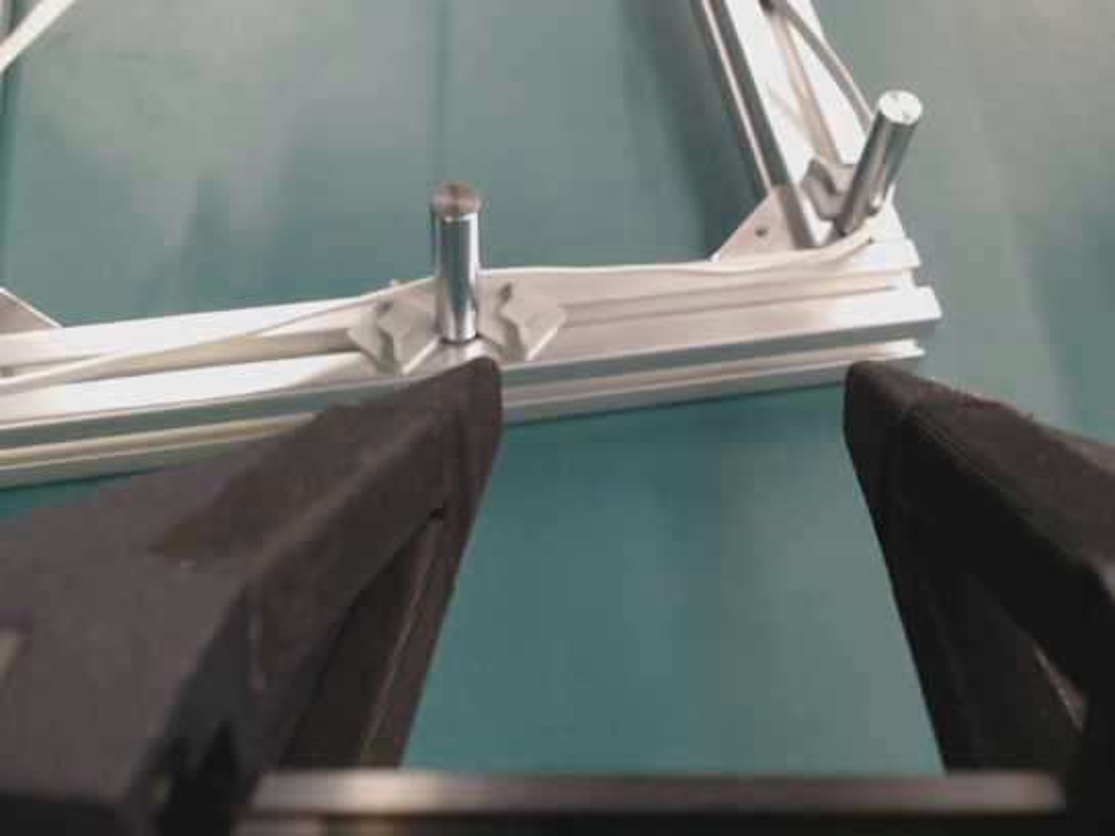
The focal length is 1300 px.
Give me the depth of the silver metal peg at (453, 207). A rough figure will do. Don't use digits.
twelve inches
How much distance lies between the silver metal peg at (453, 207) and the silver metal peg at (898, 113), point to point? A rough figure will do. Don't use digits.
five inches
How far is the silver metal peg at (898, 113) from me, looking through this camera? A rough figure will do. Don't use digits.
fourteen inches
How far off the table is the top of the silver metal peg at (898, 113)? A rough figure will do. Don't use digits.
three inches
